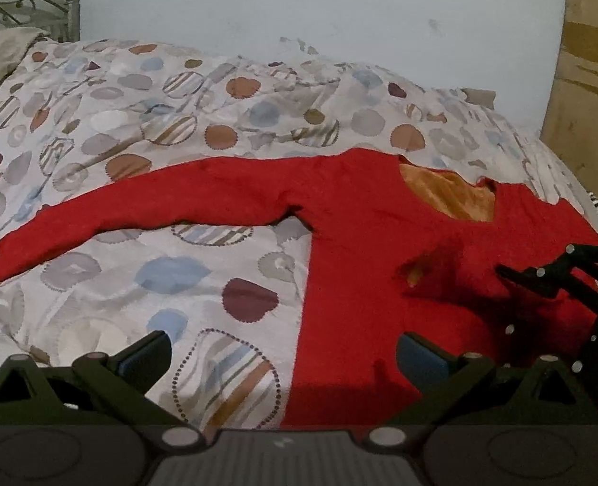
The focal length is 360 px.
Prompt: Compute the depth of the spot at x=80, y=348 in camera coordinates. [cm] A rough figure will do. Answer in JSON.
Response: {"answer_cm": 23}

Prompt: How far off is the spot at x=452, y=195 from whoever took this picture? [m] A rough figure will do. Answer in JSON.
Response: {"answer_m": 0.43}

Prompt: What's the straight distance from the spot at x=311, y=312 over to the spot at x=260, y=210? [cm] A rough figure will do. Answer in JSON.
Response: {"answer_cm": 15}

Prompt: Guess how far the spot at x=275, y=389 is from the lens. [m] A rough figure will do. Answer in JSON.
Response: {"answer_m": 0.22}

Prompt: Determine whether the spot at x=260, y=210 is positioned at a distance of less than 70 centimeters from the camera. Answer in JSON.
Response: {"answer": true}

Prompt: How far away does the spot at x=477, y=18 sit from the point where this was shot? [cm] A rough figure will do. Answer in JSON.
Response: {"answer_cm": 110}

